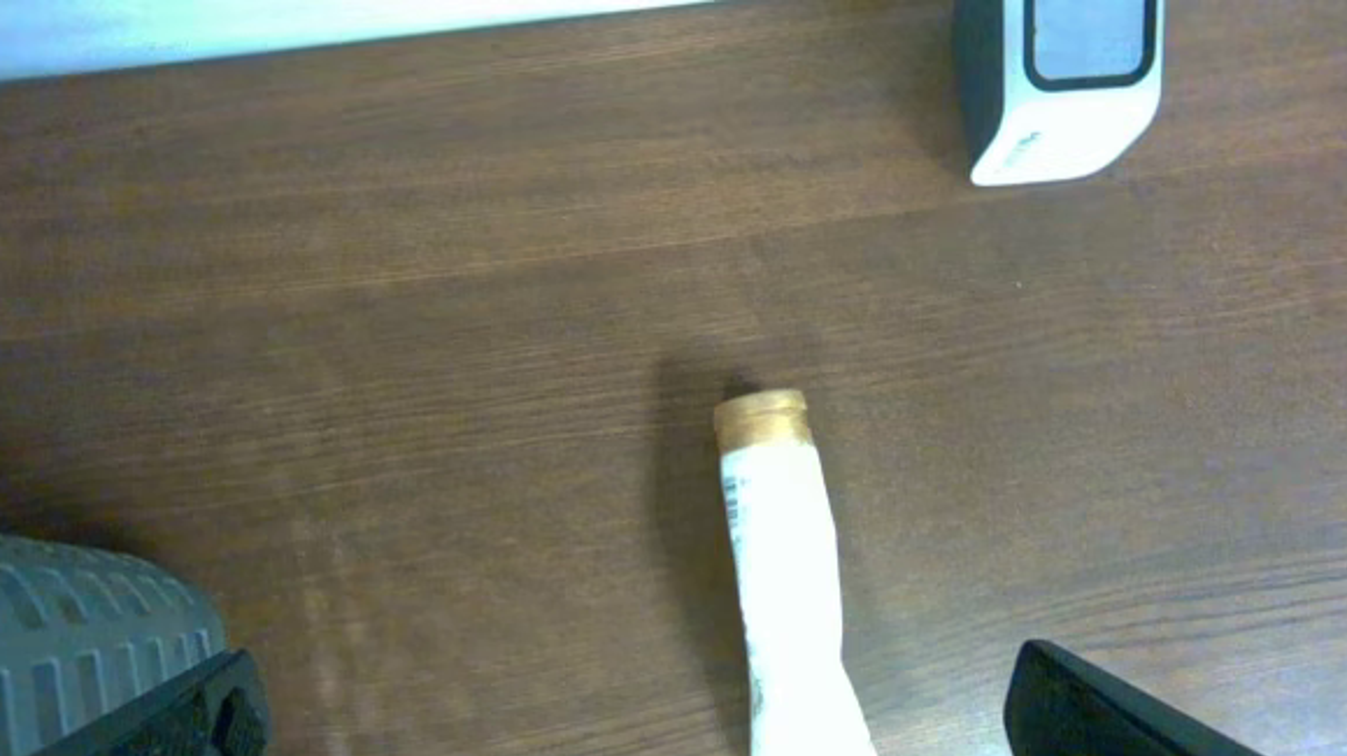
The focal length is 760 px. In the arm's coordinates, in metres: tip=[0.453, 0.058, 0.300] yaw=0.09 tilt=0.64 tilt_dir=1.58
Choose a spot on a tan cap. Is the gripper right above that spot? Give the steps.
Tan cap: pixel (757, 419)
Where the gripper would land: (603, 588)
Error right in the image ≈ 0.075 m
Error up in the image ≈ 0.086 m
Image right, in the arm's axes = (cos(yaw), sin(yaw)) = (cos(0.09), sin(0.09)) = (0.996, 0.090)
Image up, in the arm's axes = (-sin(yaw), cos(yaw)) = (-0.090, 0.996)
Move = error right × image right + error up × image up = 0.075 × (0.996, 0.090) + 0.086 × (-0.090, 0.996) = (0.067, 0.092) m
Goal = tip + move = (0.453, 0.058) + (0.067, 0.092) = (0.520, 0.150) m
Length of the move = √(0.067² + 0.092²) = 0.114 m
Lined up (within 0.02 m)? 0.114 ≥ 0.02, so no
